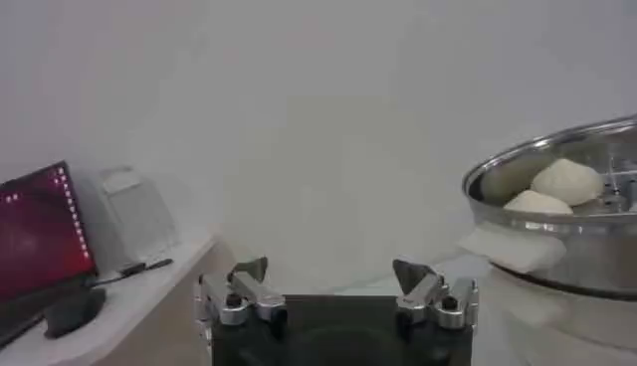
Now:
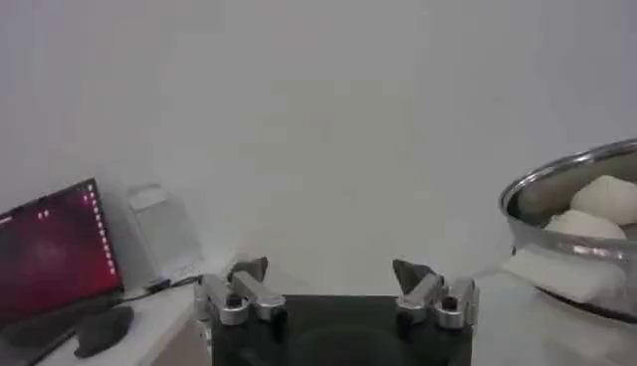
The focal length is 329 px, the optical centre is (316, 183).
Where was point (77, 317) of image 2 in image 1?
[48, 301]
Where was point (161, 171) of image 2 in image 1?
[135, 155]
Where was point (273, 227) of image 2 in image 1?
[249, 211]
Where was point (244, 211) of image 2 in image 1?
[220, 195]
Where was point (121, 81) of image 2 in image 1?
[92, 61]
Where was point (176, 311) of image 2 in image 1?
[148, 293]
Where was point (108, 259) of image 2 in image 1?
[82, 242]
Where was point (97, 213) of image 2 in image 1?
[68, 197]
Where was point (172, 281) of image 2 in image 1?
[147, 265]
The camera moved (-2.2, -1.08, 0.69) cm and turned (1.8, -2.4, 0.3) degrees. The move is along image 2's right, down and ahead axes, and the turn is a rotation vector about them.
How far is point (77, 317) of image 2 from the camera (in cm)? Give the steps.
Same point in image 1: (48, 301)
Lens distortion: small
Corrected for the turn = (48, 301) rotated by (-1.8, 2.4, -0.3) degrees = (68, 310)
Disparity in x = 68 - 77 = -9 px, too small to triangulate
Depth: about 61.6 cm
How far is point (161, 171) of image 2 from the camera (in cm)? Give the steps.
Same point in image 1: (135, 155)
Lens distortion: small
Corrected for the turn = (135, 155) rotated by (-1.8, 2.4, -0.3) degrees = (153, 167)
Disparity in x = 153 - 161 = -8 px, too small to triangulate
Depth: about 70.0 cm
